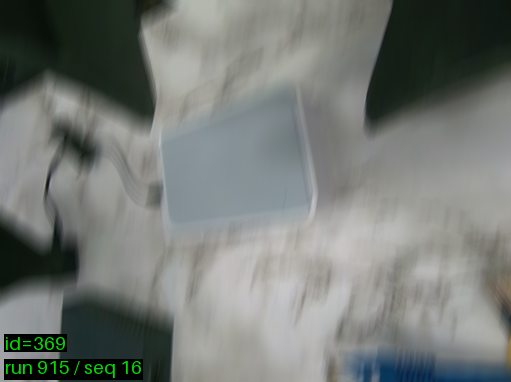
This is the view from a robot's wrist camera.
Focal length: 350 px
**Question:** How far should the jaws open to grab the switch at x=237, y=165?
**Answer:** 6.9 cm

